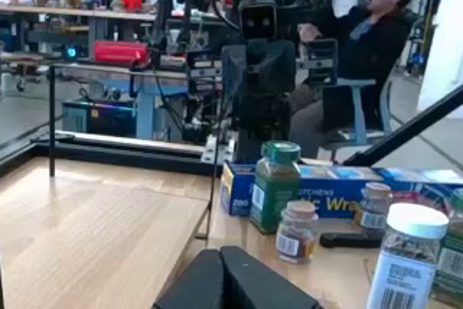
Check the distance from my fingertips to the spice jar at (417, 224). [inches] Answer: Around 12.2 in to the spice jar at (417, 224).
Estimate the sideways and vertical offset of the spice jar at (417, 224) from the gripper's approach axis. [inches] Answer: You'd move 6.9 in to the right and 3.8 in down.
